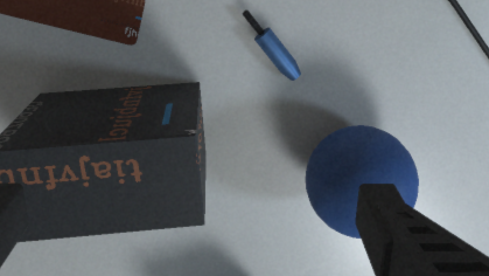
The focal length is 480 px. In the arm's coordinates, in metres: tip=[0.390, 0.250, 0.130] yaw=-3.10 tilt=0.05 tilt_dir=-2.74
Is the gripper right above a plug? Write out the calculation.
Plug: at (274, 49)
Going straight down, the gripper lands at: (201, 80)
Offset right in the image ≈ 0.036 m
Offset up in the image ≈ 0.019 m
Image right, in the arm's axes = (cos(yaw), sin(yaw)) = (cos(-3.10), sin(-3.10)) = (-0.999, -0.042)
Image up, in the arm's axes = (-sin(yaw), cos(yaw)) = (0.042, -0.999)
Move = offset right · image right + offset up · image up = 0.036 · (-0.999, -0.042) + 0.019 · (0.042, -0.999) = (-0.035, -0.020) m
Goal = tip + move = (0.390, 0.250) + (-0.035, -0.020) = (0.355, 0.230) m
Length of the move = √((-0.035)² + (-0.020)²) = 0.040 m
Lined up (within 0.02 m)? 0.040 ≥ 0.02, so no
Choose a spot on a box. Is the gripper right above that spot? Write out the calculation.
Box: at (106, 160)
Going straight down, the gripper lands at: (201, 80)
Offset right in the image ≈ -0.036 m
Offset up in the image ≈ -0.012 m
Image right, in the arm's axes = (cos(yaw), sin(yaw)) = (cos(-3.10), sin(-3.10)) = (-0.999, -0.042)
Image up, in the arm's axes = (-sin(yaw), cos(yaw)) = (0.042, -0.999)
Move = offset right · image right + offset up · image up = -0.036 · (-0.999, -0.042) + (-0.012) · (0.042, -0.999) = (0.035, 0.013) m
Goal = tip + move = (0.390, 0.250) + (0.035, 0.013) = (0.425, 0.263) m
Length of the move = √(0.035² + 0.013²) = 0.037 m
Lined up (within 0.02 m)? 0.037 ≥ 0.02, so no
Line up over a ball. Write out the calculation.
Ball: at (354, 167)
Going straight down, the gripper lands at: (201, 80)
Offset right in the image ≈ 0.069 m
Offset up in the image ≈ -0.027 m
Image right, in the arm's axes = (cos(yaw), sin(yaw)) = (cos(-3.10), sin(-3.10)) = (-0.999, -0.042)
Image up, in the arm's axes = (-sin(yaw), cos(yaw)) = (0.042, -0.999)
Move = offset right · image right + offset up · image up = 0.069 · (-0.999, -0.042) + (-0.027) · (0.042, -0.999) = (-0.070, 0.024) m
Goal = tip + move = (0.390, 0.250) + (-0.070, 0.024) = (0.320, 0.274) m
Length of the move = √((-0.070)² + 0.024²) = 0.074 m
Already lined up (within 0.02 m)? 0.074 ≥ 0.02, so no
